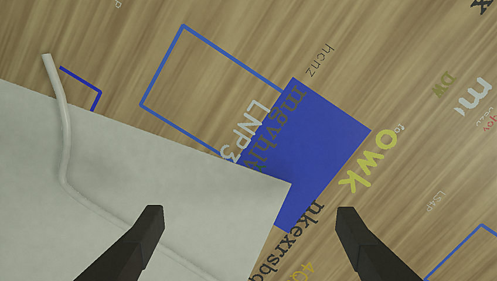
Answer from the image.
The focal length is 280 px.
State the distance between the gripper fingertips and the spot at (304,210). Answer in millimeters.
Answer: 54 mm
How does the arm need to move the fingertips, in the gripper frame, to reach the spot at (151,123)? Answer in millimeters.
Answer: Left: 65 mm; up: 47 mm; forward: 38 mm
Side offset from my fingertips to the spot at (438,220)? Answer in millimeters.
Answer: Right: 133 mm
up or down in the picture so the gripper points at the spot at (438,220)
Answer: Down
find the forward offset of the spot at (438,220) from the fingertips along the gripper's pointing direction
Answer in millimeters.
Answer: 32 mm
